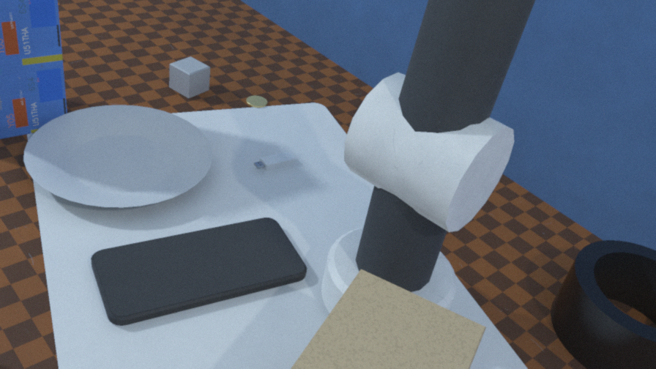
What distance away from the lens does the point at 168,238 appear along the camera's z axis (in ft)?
1.559

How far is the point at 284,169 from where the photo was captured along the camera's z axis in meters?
0.582

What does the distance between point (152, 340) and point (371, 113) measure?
197 mm

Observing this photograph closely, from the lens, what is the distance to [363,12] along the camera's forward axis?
3.326 feet

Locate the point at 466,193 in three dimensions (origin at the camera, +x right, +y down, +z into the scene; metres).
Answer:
(0.079, 0.005, 0.369)

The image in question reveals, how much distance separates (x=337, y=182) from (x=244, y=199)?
0.291 ft

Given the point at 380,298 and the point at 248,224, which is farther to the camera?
the point at 248,224

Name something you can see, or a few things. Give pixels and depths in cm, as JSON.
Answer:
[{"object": "coin", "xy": [256, 102], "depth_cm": 66.6}, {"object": "phone", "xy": [194, 269], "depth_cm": 45.4}, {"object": "block", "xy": [189, 77], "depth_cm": 63.9}, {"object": "plate", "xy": [118, 156], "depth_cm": 55.2}]

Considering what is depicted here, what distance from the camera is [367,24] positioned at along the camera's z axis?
3.331 feet

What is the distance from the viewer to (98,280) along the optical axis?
1.421 ft

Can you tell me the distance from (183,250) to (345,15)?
2.209ft

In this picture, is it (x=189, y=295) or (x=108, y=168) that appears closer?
(x=189, y=295)

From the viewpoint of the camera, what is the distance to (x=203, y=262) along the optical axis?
0.461m

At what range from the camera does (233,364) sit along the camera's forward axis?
15.96 inches

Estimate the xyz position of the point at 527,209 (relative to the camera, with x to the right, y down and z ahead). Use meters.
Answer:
(0.182, 0.023, 0.594)

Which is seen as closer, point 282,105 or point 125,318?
point 125,318

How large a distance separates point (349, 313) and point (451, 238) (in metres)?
0.223

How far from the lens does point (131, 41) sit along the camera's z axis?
735mm
